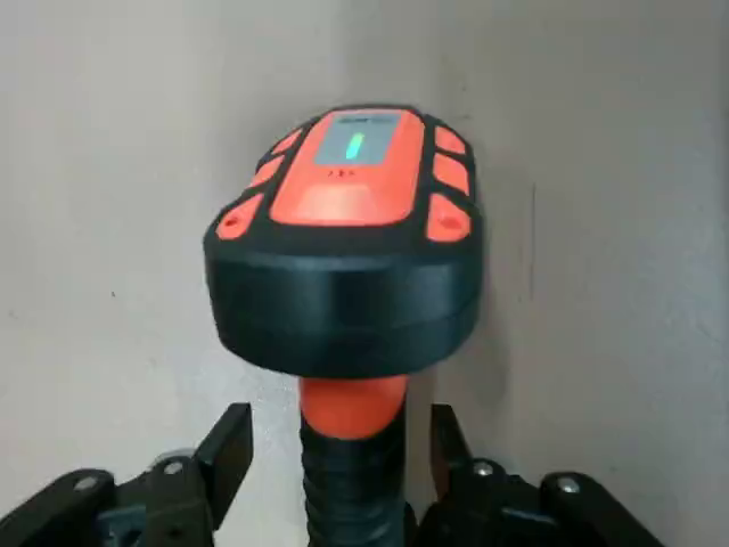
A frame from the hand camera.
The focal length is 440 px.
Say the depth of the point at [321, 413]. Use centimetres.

around 11.9 centimetres

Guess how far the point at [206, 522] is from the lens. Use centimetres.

around 8.4 centimetres

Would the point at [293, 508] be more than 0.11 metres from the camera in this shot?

yes

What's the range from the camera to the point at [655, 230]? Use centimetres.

around 17.2 centimetres

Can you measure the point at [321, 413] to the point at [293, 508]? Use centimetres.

around 12.1 centimetres

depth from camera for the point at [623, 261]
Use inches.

around 6.9 inches

